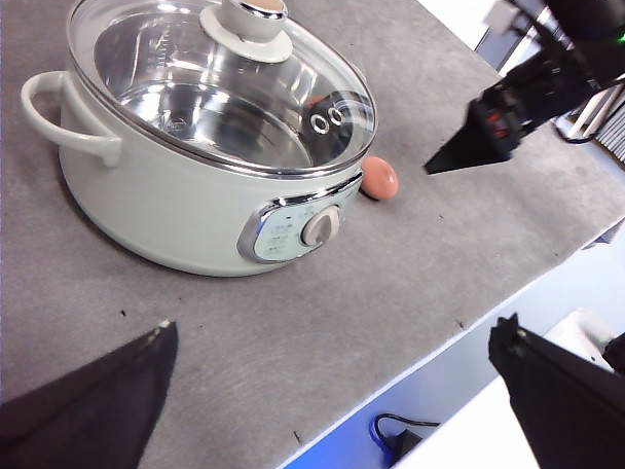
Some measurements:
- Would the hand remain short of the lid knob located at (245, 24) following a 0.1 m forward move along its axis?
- Yes
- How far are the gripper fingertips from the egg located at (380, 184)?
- 0.436 m
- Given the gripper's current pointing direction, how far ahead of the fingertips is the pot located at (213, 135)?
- 0.360 m
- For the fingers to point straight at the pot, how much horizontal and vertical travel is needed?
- Left: 0.123 m; up: 0.007 m
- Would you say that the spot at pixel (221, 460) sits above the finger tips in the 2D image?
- No
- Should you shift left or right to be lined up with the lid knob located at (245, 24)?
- Left
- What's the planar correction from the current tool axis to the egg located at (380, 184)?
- Right: 0.053 m; down: 0.059 m
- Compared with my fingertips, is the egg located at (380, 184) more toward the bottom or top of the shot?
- Top
